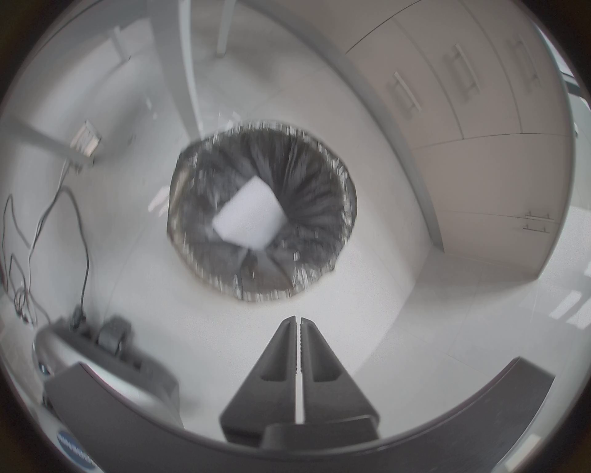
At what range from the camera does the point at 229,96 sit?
0.314 m

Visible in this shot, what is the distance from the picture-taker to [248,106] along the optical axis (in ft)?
1.153

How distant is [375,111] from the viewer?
0.459 meters

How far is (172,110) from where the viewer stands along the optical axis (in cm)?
27.3

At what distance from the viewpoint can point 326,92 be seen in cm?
38.5

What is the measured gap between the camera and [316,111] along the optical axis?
414 mm

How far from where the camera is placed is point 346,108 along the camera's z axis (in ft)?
1.421
